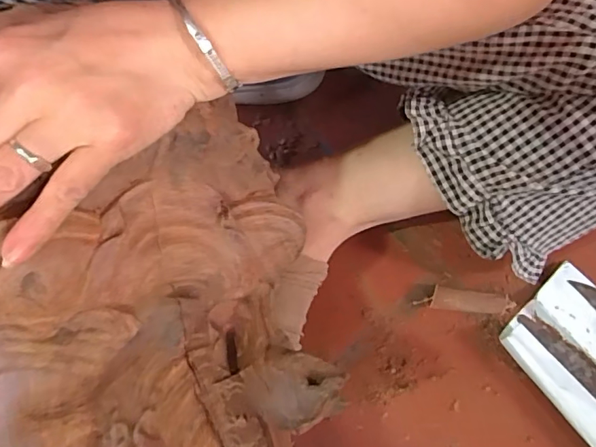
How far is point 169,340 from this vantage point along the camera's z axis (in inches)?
11.33

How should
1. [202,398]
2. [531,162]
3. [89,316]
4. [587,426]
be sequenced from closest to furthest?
[89,316] < [202,398] < [531,162] < [587,426]

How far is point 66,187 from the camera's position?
0.230 m

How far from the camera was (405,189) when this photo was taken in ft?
1.214

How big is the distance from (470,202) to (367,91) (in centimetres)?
20.7

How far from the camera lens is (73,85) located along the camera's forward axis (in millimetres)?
227

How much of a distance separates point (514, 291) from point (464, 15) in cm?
26.3

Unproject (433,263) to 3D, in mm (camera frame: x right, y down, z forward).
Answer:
(126, 37, 438)

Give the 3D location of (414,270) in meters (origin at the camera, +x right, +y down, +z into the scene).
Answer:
(0.109, 0.043, 0.439)

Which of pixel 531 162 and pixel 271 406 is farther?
pixel 531 162

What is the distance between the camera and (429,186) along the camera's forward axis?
35.9 cm

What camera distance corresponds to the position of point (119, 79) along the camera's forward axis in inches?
9.35

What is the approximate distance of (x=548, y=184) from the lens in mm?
322

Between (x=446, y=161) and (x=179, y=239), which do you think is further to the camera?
(x=446, y=161)

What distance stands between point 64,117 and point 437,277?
1.059 feet

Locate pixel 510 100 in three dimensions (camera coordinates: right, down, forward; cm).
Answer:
(15.3, -8.9, 32.8)

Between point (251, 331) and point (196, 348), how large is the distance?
3.4 cm

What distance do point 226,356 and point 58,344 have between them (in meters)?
0.093

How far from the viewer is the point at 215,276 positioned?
30.9 cm

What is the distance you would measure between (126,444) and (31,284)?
0.306 feet

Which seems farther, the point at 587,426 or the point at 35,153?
the point at 587,426

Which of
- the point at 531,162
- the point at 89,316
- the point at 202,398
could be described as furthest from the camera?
the point at 531,162

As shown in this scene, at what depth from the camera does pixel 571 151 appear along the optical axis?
30.3cm
